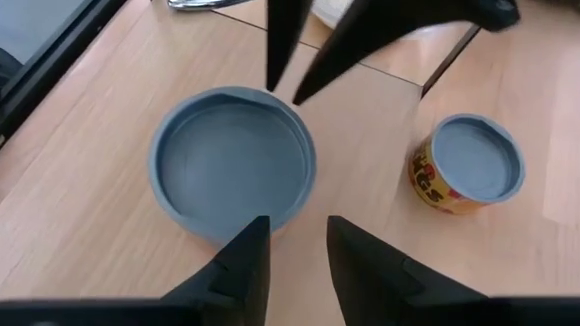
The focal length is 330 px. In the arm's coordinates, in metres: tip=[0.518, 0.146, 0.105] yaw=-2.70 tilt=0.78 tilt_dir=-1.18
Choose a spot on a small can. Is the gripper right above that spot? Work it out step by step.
Small can: pixel (466, 166)
Where the gripper would land: (284, 266)
Offset right in the image ~ 0.128 m
Offset up in the image ~ 0.071 m
Image right, in the arm's axes = (cos(yaw), sin(yaw)) = (cos(-2.70), sin(-2.70)) = (-0.904, -0.427)
Image up, in the arm's axes = (-sin(yaw), cos(yaw)) = (0.427, -0.904)
Move = offset right * image right + offset up * image up = 0.128 * (-0.904, -0.427) + 0.071 * (0.427, -0.904) = (-0.085, -0.119) m
New position = tip + move = (0.518, 0.146) + (-0.085, -0.119) = (0.433, 0.027) m
Distance to move = sqrt((-0.085)**2 + (-0.119)**2) = 0.146 m
Lined up (within 0.02 m)? 0.146 >= 0.02, so no
